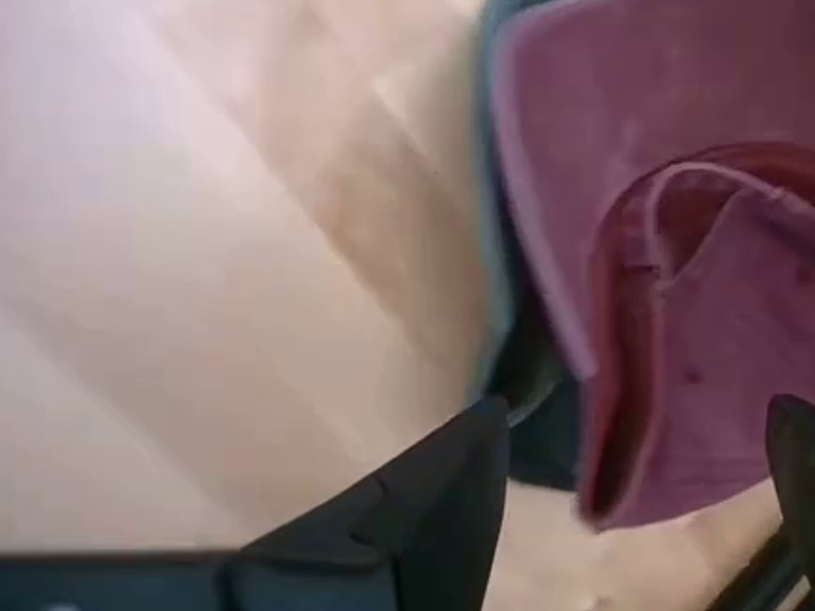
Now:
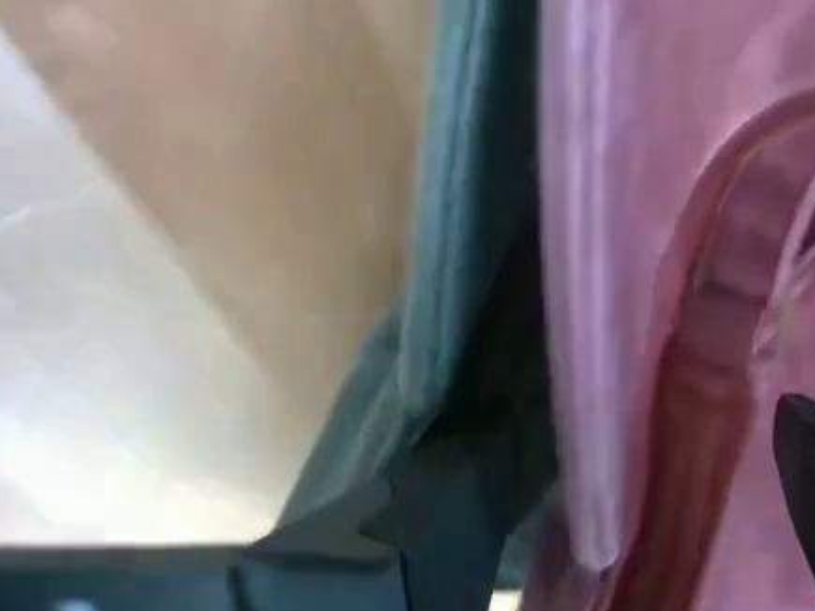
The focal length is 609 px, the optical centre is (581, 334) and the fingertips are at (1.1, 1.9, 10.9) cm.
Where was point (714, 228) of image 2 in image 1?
[619, 243]
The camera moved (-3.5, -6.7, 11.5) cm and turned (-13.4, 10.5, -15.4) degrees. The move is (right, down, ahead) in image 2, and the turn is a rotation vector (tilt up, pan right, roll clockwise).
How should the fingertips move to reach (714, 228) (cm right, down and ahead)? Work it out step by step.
Match in image 1: (619, 243)
Lens distortion: small
Corrected for the turn = (619, 243) rotated by (13.4, -10.5, 15.4) degrees = (551, 90)
Disparity in x = 551 - 714 = -163 px
Pixels from centre = 551 - 581 = -30 px
Depth = (focal length * move right - pixels from centre * move ahead) / disparity = (609 * (-3.5) - (-30) * 11.5) / (-163) = (-2131.5 - (-345)) / (-163) = -1786.5 / (-163) = 11.0 cm
Right of the camera = (x - centre x) * depth / focal length = (714 - 581) * 11.0 / 609 = 2.4 cm
Down from the camera = (y - centre y) * depth / focal length = (228 - 334) * 11.0 / 609 = -1.9 cm
Offset = (right, down, depth) - fingertips = (2.4, -1.9, 11.0) - (1.1, 1.9, 10.9) = (1.3, -3.8, 0.1) cm
Would the fingertips close on that exact spot? no
